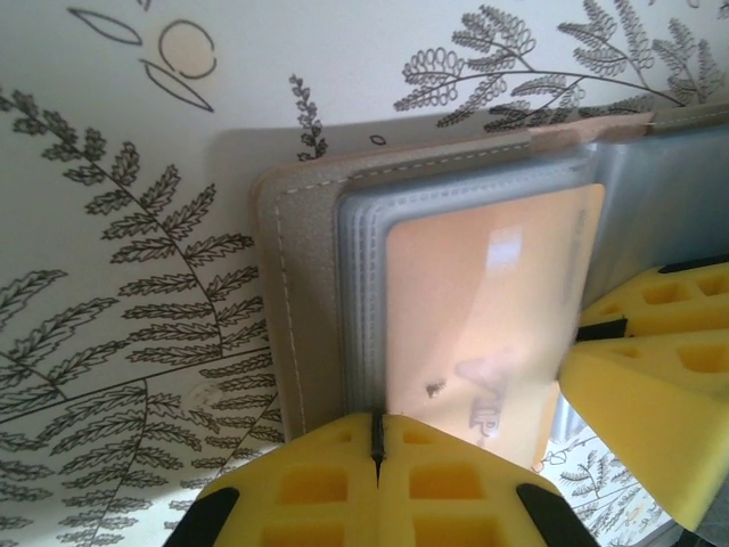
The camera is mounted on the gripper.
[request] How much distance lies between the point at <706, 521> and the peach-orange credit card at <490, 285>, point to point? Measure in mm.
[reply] 68
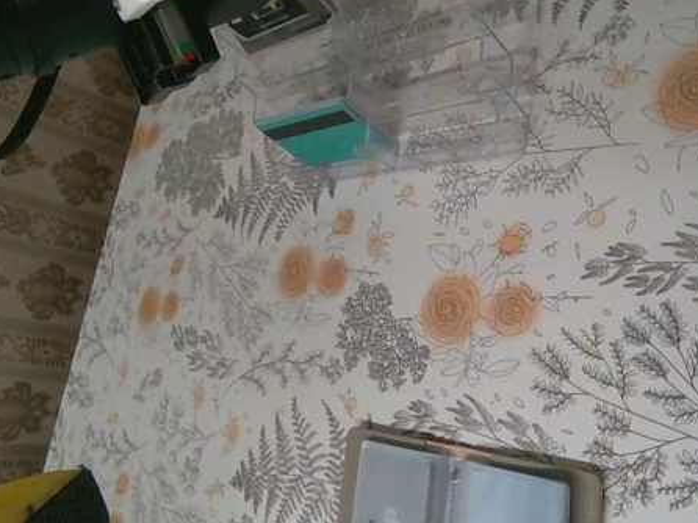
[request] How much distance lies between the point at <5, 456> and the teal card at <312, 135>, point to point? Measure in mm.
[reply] 568
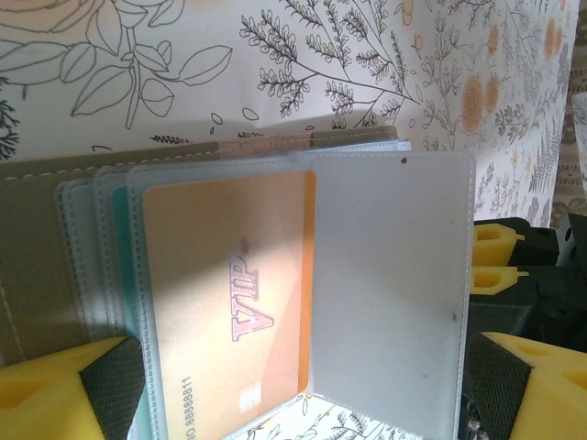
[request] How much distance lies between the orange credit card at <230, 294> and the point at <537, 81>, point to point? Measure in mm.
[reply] 408
